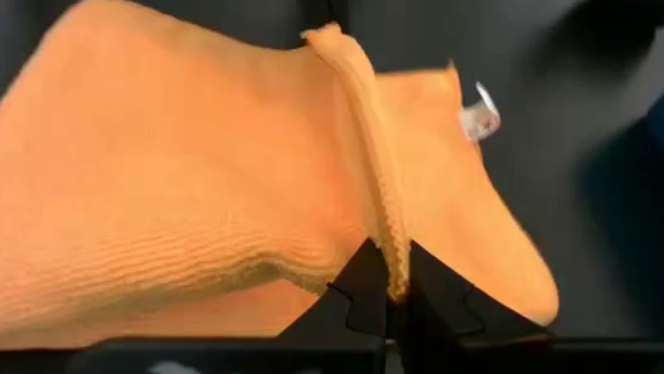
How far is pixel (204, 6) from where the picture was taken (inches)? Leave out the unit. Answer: 9.4
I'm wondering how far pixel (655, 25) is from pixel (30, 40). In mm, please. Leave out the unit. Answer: 477
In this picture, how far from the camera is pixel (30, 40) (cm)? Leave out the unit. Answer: 19.6
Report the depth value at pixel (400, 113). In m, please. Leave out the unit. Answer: 0.220
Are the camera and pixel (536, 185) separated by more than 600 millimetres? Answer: no
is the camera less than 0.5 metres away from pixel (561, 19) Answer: yes
